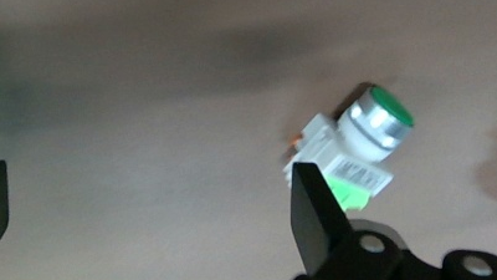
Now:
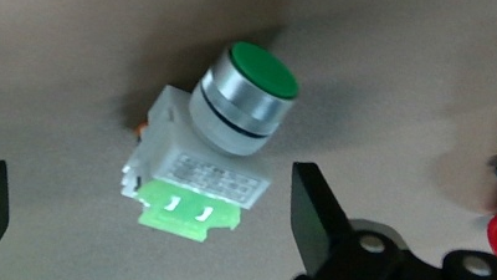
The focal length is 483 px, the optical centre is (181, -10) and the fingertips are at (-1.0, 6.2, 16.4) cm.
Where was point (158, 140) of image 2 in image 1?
[320, 151]
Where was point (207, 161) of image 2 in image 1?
[357, 165]
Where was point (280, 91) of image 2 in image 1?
[405, 121]
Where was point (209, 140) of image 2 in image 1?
[357, 151]
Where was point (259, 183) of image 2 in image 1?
[384, 179]
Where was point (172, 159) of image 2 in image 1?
[335, 164]
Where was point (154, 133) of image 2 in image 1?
[313, 146]
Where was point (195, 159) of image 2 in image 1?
[350, 164]
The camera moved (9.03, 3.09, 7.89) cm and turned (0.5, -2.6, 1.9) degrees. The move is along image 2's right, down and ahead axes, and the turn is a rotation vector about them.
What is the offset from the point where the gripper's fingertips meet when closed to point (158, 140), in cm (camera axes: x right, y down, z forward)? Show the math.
In image 1: (320, 151)
Lens distortion: small
Without the rotation = (320, 151) rotated by (-0.5, 2.6, -1.9) degrees = (350, 153)
Parallax in x = 350 - 158 = 192 px
Pixels from centre = 350 - 181 = 169 px
Depth = (focal length × move right - pixels from centre × move ahead) / parallax = (483 × 9.03 - 169 × 7.89) / 192 = (4361.49 - 1333.41) / 192 = 3028.08 / 192 = 15.8 cm
Right of the camera = (x - centre x) × depth / focal length = (158 - 181) × 15.8 / 483 = -0.8 cm
Down from the camera = (y - centre y) × depth / focal length = (140 - (-10)) × 15.8 / 483 = 4.9 cm
Offset = (right, down, depth) - fingertips = (-0.8, 4.9, 15.8) - (-1.0, 6.2, 16.4) = (0.2, -1.3, -0.6) cm
Would closing now pinch that exact spot? maybe
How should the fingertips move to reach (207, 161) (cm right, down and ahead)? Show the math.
In image 1: (357, 165)
Lens distortion: small
Without the rotation = (357, 165) rotated by (-0.5, 2.6, -1.9) degrees = (389, 167)
Parallax in x = 389 - 207 = 182 px
Pixels from centre = 389 - 181 = 208 px
Depth = (focal length × move right - pixels from centre × move ahead) / parallax = (483 × 9.03 - 208 × 7.89) / 182 = (4361.49 - 1641.12) / 182 = 2720.37 / 182 = 14.9 cm
Right of the camera = (x - centre x) × depth / focal length = (207 - 181) × 14.9 / 483 = 0.8 cm
Down from the camera = (y - centre y) × depth / focal length = (161 - (-10)) × 14.9 / 483 = 5.3 cm
Offset = (right, down, depth) - fingertips = (0.8, 5.3, 14.9) - (-1.0, 6.2, 16.4) = (1.8, -0.9, -1.5) cm
Would closing now pinch that exact spot? maybe
